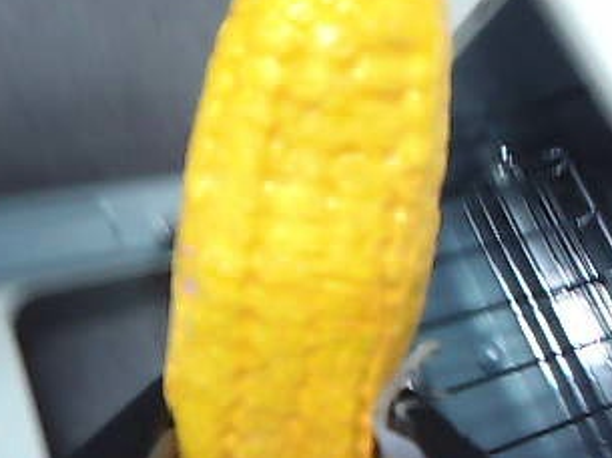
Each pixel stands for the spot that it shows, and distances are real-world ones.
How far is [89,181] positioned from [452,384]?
6.84 inches

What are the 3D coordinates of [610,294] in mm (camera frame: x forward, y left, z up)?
(422, -140, -30)

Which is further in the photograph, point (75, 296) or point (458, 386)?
point (458, 386)

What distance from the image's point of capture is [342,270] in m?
0.105

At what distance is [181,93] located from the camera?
40.8 centimetres

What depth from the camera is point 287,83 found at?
10.1 centimetres

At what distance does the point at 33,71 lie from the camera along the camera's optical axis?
1.251ft

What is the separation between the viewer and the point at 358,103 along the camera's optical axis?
10.2 cm

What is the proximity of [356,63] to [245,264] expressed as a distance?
0.026 m

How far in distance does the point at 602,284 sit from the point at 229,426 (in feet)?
1.137

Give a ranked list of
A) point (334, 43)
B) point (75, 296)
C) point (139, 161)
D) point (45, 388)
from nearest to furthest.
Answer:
point (334, 43), point (45, 388), point (75, 296), point (139, 161)

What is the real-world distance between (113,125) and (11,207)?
2.41 inches

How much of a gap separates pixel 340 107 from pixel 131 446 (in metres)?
0.046

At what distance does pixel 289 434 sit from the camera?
0.359 feet

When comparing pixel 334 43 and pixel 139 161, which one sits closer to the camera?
pixel 334 43

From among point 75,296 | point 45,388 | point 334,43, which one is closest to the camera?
point 334,43

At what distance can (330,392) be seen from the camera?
109 mm

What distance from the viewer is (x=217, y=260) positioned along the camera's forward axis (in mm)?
106

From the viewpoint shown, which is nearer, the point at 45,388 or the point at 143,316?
the point at 45,388

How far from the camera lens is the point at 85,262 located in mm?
352

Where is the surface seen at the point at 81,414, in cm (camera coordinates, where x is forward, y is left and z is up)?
(32.4, 8.1, -6.7)

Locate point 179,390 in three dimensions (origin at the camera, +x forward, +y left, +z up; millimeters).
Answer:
(113, 16, -20)

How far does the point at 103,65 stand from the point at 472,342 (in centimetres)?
20.3
